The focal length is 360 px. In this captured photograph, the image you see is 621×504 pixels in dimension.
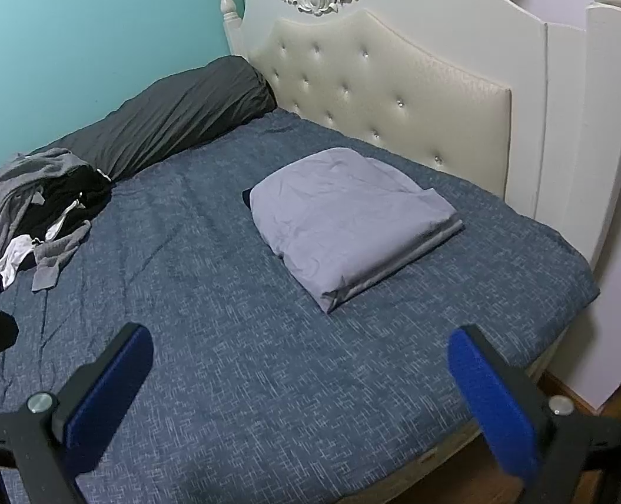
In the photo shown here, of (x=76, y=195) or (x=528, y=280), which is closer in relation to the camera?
(x=528, y=280)

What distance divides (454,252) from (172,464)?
49.3cm

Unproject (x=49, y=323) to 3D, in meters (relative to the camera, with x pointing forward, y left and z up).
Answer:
(0.590, 0.525, -0.156)

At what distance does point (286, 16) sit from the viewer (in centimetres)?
89.5

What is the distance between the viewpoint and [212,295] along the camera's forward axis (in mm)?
593

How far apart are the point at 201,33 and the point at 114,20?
0.385 m

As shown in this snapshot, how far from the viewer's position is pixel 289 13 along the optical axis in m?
0.869

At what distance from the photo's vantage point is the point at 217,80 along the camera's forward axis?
1.125 meters

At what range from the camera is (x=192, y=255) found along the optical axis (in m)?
0.691

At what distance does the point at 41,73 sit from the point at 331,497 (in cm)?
159.5

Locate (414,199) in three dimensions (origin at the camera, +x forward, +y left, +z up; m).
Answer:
(0.567, -0.168, 0.083)

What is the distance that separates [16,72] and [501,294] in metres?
1.679

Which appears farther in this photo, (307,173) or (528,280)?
(307,173)

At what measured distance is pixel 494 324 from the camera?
1.407ft

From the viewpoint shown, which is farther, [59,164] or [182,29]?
[182,29]

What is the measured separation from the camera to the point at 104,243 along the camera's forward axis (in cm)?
80.2

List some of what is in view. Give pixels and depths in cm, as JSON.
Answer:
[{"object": "headboard", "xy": [425, 55], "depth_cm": 57.4}]

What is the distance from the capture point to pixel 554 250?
478 mm
